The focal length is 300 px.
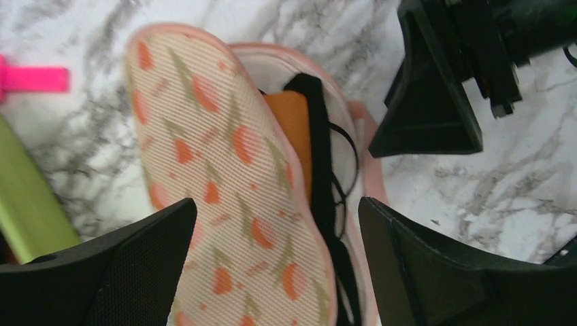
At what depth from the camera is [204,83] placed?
214 mm

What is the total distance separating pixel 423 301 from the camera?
0.261ft

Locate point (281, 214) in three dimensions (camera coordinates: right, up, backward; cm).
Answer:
(-0.8, -3.8, -23.6)

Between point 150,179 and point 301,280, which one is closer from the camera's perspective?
point 301,280

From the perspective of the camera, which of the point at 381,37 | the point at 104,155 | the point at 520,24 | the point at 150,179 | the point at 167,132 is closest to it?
the point at 520,24

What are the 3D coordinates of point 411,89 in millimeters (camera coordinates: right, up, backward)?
(74, 47, -179)

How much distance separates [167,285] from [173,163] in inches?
5.89

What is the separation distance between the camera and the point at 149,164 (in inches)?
10.00

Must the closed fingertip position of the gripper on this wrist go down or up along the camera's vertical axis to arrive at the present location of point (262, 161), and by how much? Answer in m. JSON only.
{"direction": "up", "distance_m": 0.023}

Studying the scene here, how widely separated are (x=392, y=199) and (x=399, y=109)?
0.380 feet

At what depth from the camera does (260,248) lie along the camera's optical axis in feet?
0.81

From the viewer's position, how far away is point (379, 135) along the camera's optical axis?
0.22 m

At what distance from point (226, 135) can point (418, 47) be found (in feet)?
0.46

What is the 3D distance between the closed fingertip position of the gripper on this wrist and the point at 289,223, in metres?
0.09

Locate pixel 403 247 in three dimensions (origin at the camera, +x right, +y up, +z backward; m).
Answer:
(0.036, -0.026, -0.094)

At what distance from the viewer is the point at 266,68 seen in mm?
262

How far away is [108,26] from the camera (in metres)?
0.31

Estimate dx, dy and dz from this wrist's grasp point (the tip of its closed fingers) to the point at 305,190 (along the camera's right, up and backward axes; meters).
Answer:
(0.019, -0.002, -0.106)

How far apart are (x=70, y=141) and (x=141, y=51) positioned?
0.16 meters

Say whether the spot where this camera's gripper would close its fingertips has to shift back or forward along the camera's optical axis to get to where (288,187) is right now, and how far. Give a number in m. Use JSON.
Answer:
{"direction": "forward", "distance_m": 0.083}

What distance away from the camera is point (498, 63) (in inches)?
6.16

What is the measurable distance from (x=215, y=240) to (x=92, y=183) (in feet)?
0.53

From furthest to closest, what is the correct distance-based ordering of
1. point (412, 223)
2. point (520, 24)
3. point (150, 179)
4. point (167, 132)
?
1. point (150, 179)
2. point (167, 132)
3. point (520, 24)
4. point (412, 223)

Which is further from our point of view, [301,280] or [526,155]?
[526,155]

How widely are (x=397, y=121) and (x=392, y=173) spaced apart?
9.4cm

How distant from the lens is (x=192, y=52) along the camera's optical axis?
0.684ft

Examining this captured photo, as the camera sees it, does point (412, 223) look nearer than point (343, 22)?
Yes
